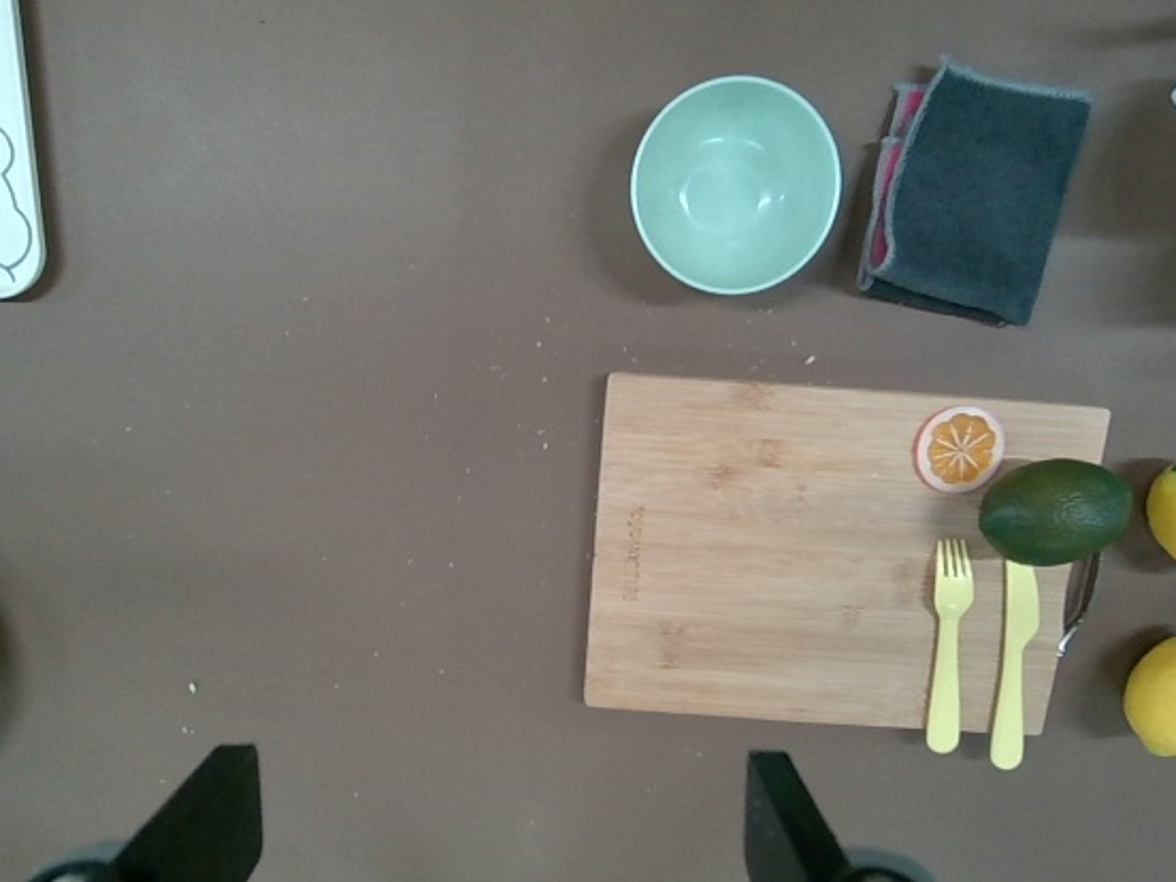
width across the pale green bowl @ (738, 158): 0.118 m
